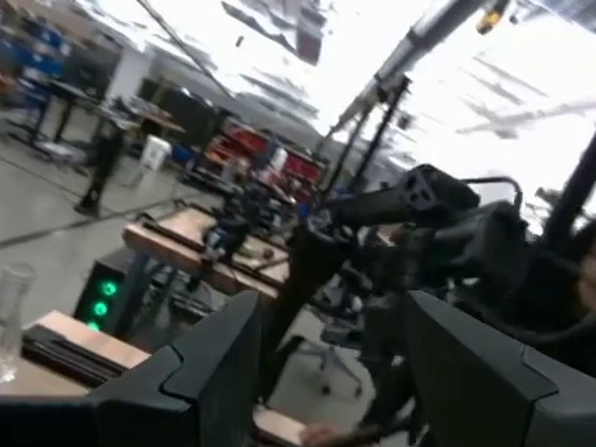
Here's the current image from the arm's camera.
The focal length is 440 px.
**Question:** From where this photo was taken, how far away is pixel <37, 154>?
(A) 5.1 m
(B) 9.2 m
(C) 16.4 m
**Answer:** (A)

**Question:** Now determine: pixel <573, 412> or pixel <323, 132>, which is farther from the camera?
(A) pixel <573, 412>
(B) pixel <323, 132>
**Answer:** (B)

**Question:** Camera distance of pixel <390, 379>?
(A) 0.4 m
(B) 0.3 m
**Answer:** (A)

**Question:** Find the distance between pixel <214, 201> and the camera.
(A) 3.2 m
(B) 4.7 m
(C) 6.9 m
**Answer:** (A)

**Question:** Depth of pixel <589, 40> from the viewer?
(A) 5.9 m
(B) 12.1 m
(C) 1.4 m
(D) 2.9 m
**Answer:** (D)

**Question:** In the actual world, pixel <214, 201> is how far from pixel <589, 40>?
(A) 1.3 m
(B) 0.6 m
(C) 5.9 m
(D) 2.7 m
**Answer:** (D)

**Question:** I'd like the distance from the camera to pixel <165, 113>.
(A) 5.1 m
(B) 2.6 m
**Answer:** (A)

